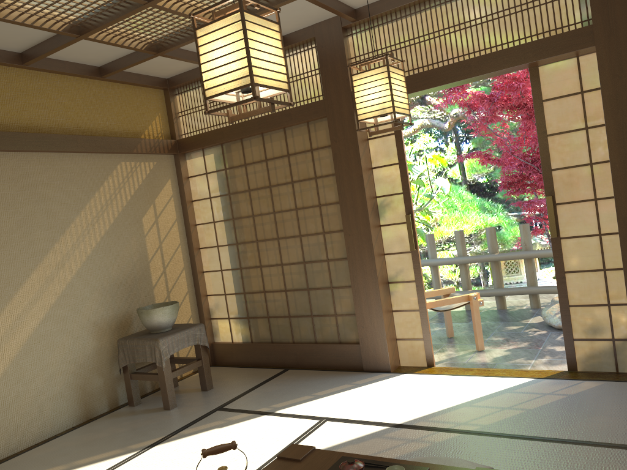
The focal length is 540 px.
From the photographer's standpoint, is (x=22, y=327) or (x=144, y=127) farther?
(x=144, y=127)

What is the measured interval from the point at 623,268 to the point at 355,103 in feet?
7.56

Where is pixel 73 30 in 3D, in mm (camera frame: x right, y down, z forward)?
(-1687, -1437, 3822)

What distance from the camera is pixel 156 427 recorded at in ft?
13.3

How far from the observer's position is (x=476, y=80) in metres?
4.07

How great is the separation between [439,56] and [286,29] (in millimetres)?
1339

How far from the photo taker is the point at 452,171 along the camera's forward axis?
10.2 meters

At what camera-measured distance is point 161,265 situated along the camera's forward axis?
5327mm

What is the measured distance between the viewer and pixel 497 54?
3842 mm

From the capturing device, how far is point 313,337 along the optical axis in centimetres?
505

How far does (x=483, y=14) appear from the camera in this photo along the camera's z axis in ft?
13.0

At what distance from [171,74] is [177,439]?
137 inches

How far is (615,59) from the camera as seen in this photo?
11.4 ft

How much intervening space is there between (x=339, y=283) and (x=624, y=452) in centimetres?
259

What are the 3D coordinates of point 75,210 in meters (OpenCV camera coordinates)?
(-2.01, -0.21, 4.60)

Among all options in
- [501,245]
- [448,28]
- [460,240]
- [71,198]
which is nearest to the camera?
[448,28]

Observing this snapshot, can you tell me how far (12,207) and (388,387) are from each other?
3196 mm

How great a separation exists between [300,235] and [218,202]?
1.03 metres

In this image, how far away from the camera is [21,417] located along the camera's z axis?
4.04 meters

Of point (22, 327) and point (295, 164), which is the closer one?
point (22, 327)

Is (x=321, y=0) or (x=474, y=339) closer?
(x=321, y=0)

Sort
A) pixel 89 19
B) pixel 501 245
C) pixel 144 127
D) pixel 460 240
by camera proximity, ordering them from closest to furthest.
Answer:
pixel 89 19, pixel 144 127, pixel 460 240, pixel 501 245

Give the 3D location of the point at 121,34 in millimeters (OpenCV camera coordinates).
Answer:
(-1446, -1511, 4090)
